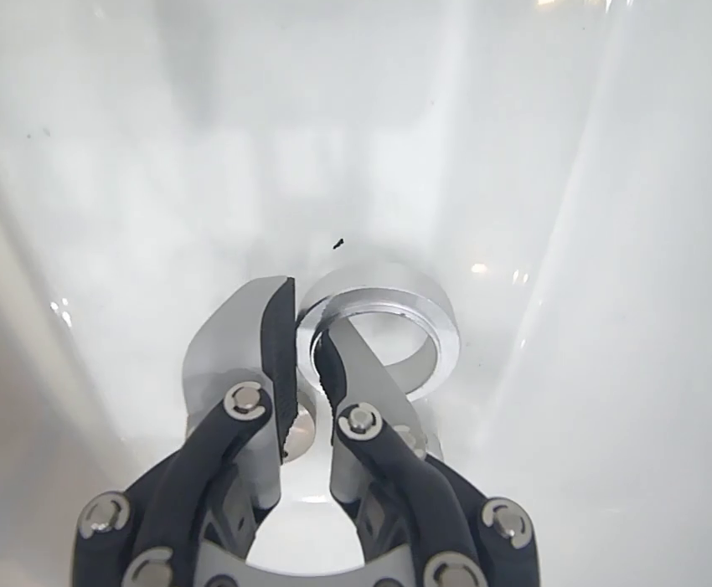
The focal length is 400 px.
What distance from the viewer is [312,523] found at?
22.4cm

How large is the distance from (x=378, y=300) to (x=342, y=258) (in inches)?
0.83

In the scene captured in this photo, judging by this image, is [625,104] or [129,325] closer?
[625,104]

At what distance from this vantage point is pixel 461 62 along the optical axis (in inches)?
4.18

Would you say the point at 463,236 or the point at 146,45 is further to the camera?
the point at 463,236

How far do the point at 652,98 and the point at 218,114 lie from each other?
0.12 metres

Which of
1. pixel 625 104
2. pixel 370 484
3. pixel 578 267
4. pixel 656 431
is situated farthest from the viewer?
pixel 656 431

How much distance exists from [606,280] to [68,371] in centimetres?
20.8

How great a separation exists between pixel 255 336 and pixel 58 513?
0.432 ft

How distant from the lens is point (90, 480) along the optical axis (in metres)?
0.17

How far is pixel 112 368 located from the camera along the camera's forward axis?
0.15 metres

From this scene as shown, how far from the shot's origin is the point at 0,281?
4.95 inches

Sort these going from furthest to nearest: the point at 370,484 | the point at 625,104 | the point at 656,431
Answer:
1. the point at 656,431
2. the point at 625,104
3. the point at 370,484

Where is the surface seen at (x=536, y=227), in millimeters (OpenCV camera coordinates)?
(56, -20, 132)

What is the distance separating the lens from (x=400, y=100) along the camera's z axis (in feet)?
0.36

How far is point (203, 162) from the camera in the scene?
0.372ft

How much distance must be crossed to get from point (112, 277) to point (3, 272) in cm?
3.9

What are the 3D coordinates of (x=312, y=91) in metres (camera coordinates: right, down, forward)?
(-0.012, -0.053, 0.106)

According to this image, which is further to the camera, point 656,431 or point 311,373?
point 656,431

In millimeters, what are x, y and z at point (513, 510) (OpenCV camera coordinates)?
(30, 42, 78)

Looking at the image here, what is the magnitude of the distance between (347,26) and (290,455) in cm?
15.3

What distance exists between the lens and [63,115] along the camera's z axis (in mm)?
103

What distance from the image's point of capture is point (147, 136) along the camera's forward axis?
10.8cm
